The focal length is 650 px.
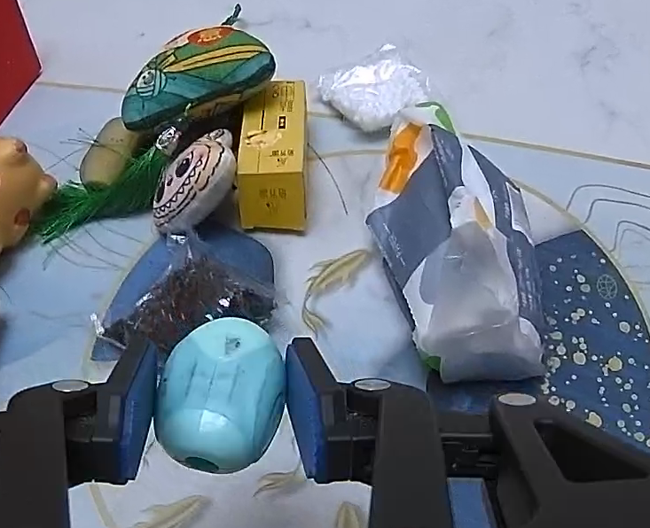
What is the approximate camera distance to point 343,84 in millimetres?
357

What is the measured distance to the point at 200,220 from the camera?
0.30 meters

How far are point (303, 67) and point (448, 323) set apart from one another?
22.6 centimetres

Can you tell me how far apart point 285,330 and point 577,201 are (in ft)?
0.55

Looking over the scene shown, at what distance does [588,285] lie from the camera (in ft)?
0.97

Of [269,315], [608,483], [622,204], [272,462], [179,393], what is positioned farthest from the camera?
[622,204]

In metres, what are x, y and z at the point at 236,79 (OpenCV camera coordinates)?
(-0.042, -0.089, 0.309)

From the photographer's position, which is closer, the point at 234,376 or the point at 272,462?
the point at 234,376

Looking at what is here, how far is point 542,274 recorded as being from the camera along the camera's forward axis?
30.2 centimetres

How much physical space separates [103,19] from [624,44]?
0.38m

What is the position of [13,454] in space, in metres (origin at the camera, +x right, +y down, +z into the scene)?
(-0.036, 0.024, 0.071)

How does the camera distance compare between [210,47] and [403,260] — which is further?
[210,47]

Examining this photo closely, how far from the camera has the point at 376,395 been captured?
98mm

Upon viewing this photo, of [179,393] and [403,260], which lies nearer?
[179,393]

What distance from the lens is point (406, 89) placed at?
354 millimetres

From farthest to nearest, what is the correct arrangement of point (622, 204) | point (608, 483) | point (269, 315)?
point (622, 204)
point (269, 315)
point (608, 483)

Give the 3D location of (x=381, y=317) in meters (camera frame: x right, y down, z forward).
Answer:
(0.025, 0.023, 0.289)

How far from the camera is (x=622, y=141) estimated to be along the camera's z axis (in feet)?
1.17

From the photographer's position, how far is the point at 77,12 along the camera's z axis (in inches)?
18.16

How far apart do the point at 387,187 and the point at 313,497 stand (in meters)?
0.14

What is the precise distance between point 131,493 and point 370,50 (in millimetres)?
302

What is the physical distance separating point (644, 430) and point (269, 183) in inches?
7.91

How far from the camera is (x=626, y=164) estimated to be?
34.4 cm
